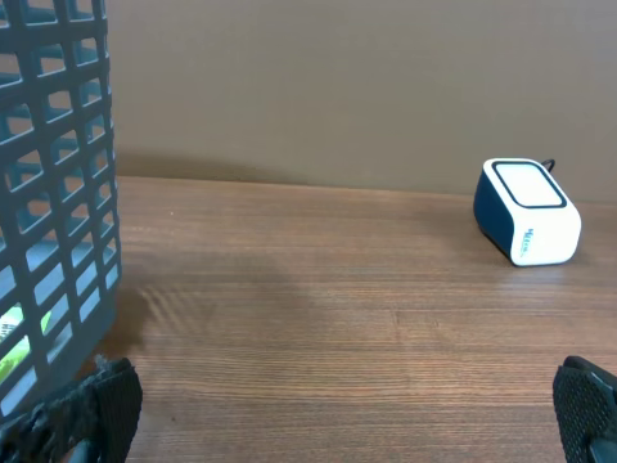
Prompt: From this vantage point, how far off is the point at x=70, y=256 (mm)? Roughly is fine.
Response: 269mm

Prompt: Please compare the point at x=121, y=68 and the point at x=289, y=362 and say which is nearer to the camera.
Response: the point at x=289, y=362

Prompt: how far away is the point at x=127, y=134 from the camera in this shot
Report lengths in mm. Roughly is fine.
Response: 605mm

